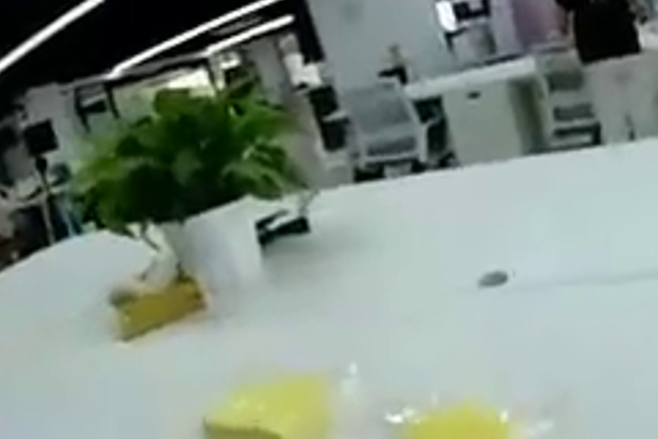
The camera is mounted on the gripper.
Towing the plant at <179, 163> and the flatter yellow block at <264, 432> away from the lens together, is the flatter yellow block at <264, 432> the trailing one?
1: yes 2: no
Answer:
1
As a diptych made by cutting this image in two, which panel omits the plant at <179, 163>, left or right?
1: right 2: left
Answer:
1
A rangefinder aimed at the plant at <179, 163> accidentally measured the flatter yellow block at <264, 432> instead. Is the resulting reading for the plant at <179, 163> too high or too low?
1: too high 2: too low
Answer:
2
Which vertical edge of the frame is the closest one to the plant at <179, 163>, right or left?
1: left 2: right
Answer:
1
